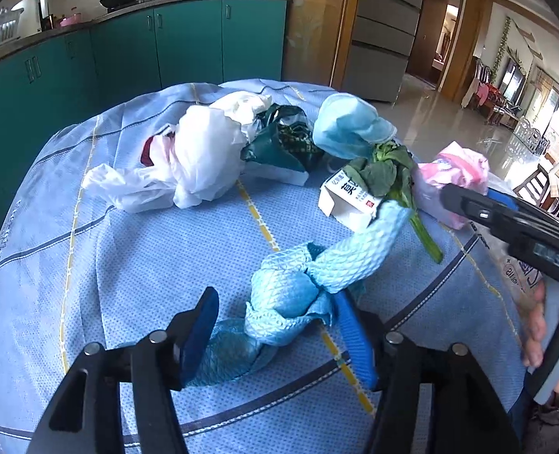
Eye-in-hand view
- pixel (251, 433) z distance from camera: 8 cm
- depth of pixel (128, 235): 15 cm
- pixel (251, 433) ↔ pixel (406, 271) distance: 14 cm
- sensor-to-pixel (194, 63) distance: 120 cm
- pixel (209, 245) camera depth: 15 cm
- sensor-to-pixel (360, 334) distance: 8 cm
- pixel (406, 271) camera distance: 15 cm
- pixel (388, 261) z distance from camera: 16 cm
